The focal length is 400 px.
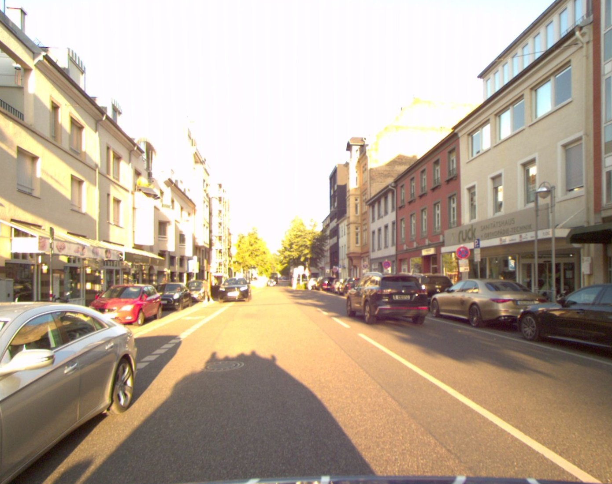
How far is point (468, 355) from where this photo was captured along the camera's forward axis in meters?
7.97

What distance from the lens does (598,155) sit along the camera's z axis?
42.3ft

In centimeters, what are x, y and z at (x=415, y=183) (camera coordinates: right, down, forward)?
(833, -431, 3023)

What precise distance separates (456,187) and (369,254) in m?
21.7

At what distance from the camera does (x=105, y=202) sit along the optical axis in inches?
926

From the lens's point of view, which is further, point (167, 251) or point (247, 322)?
point (167, 251)

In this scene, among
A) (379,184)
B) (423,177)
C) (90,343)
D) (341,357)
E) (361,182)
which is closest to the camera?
(90,343)

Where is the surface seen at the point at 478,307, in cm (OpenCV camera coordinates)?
(516, 196, 1155)

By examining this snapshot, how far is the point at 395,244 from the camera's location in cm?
3545

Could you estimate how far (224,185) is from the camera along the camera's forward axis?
65867mm

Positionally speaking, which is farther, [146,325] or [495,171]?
[495,171]

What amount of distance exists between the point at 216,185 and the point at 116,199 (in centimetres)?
4013

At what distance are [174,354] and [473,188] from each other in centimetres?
1820

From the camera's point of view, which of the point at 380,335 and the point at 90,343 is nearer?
the point at 90,343

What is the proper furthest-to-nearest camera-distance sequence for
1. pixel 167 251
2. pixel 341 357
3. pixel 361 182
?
1. pixel 361 182
2. pixel 167 251
3. pixel 341 357

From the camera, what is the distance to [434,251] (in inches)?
1020

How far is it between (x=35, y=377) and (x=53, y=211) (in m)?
17.5

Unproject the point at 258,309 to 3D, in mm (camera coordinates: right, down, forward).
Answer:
(-2318, 3452, 20138)

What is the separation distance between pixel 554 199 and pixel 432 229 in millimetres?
11738

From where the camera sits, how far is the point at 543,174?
1564 centimetres

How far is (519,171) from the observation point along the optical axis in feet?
56.8

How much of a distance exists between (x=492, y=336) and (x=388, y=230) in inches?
1047

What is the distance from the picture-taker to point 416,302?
11122 mm
